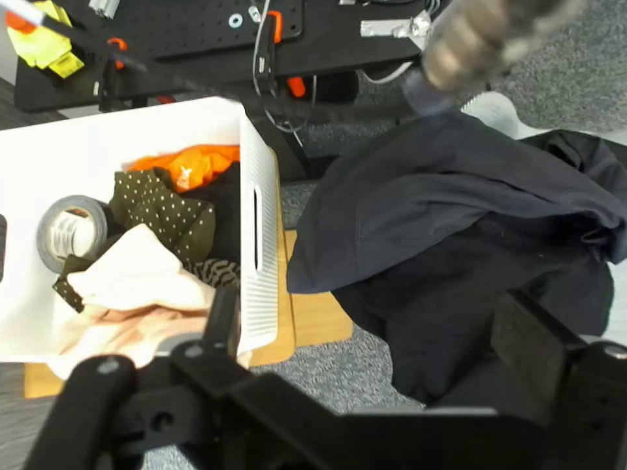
Measure the straight-line distance from the surface at (565, 168) to the surface at (420, 289). Use inches.
6 in

Range to the surface at (288, 388), in inches?
4 in

What is the direct line distance between the surface at (288, 388) and the surface at (462, 226), in inches?
14 in

depth from camera for the surface at (565, 168)
Use inches.
15 in

Which is the far one, the surface at (462, 226) or the surface at (605, 63)?
The surface at (605, 63)

